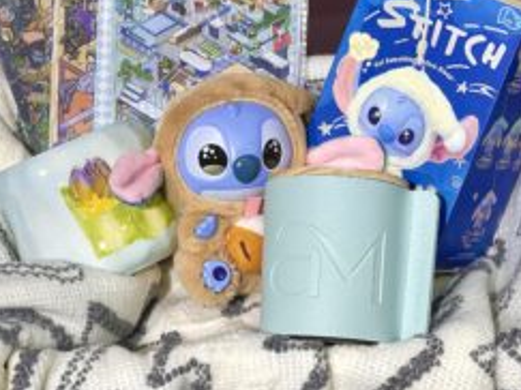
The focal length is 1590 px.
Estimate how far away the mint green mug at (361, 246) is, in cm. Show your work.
Opposite edges: (263, 256), (436, 256)
Actual size ~ 10.3 cm
Size in pixels = 436 - 263 = 173 px
Distance = focal length * actual size / size in pixels = 1590 * 10.3 / 173 = 94.7 cm
